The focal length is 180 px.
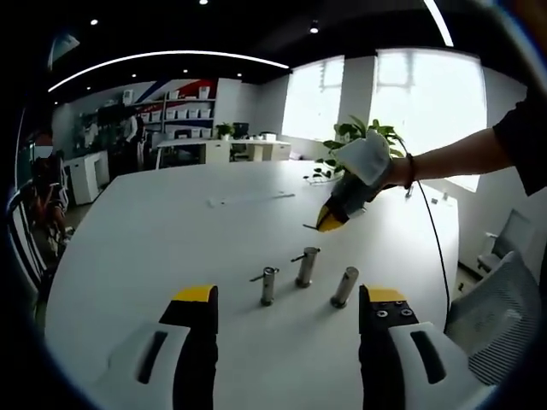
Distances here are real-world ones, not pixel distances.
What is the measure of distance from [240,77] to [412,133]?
16.716ft

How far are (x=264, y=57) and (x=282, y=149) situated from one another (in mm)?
2619

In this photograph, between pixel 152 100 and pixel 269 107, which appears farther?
pixel 269 107

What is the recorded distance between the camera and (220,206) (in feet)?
1.587

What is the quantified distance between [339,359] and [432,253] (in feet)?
1.317

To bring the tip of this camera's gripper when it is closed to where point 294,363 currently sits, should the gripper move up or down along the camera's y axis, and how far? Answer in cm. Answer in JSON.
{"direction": "down", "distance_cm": 11.1}

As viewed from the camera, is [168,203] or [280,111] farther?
[280,111]

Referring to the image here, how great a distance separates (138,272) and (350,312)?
1.112 feet

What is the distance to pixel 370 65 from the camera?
6.880ft

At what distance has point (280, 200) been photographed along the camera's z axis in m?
0.572

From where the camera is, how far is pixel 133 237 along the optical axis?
0.945 ft

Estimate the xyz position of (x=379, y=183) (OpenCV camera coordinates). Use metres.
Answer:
(0.145, -0.038, 0.250)

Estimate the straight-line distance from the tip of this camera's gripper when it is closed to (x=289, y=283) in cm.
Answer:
15.9

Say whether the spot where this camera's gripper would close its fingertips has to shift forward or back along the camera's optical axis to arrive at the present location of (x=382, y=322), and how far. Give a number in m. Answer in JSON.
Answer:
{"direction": "back", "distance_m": 0.054}

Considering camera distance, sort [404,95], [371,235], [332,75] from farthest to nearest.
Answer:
1. [332,75]
2. [404,95]
3. [371,235]

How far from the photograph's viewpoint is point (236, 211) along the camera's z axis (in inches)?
18.39

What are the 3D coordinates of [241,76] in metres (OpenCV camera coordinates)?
(-1.353, -4.136, 4.486)

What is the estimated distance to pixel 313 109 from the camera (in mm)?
3544

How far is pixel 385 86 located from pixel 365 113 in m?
0.617

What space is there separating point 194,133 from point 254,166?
169.70 inches

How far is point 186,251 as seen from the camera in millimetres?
292

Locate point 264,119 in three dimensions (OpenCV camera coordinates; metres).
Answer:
(-0.607, -2.707, 5.039)

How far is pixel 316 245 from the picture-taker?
367 mm

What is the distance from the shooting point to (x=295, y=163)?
1.241 metres

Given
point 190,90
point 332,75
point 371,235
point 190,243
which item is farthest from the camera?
point 190,90

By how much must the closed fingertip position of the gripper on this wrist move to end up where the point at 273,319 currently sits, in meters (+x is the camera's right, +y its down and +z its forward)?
(-0.018, 0.083, 0.083)

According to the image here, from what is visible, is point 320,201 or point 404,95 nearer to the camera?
point 320,201
